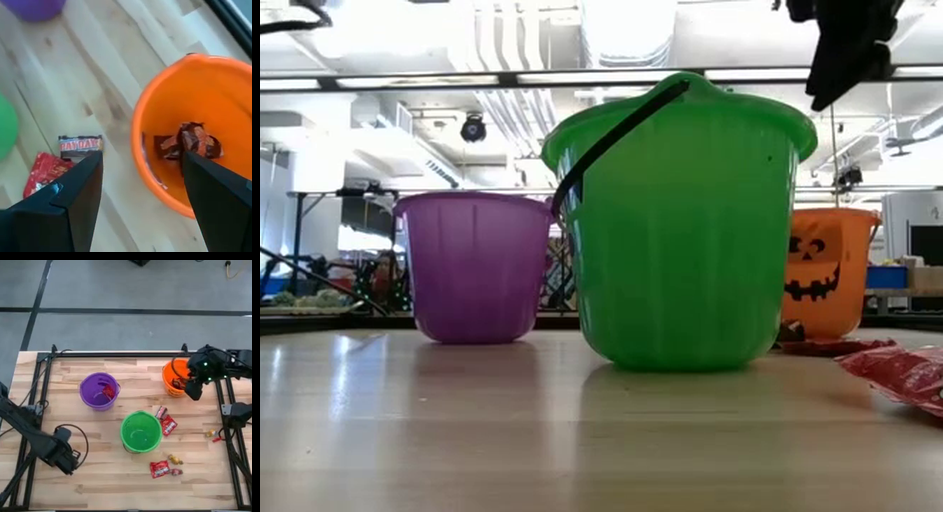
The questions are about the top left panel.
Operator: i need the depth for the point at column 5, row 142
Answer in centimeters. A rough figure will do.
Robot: Around 32 centimeters
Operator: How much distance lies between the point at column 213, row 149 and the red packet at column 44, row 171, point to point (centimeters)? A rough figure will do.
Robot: Around 25 centimeters
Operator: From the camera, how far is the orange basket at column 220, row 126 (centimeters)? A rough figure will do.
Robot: Around 32 centimeters
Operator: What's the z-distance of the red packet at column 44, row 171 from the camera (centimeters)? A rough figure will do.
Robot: Around 35 centimeters
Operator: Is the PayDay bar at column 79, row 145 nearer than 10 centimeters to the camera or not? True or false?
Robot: False
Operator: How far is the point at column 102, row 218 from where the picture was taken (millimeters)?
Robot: Around 337 millimeters
